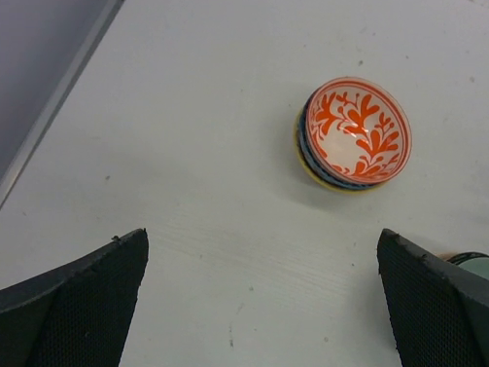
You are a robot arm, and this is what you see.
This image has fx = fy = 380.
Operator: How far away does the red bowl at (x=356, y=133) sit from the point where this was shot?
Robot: 42.7 centimetres
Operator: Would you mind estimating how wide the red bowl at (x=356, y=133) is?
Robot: 11.9 centimetres
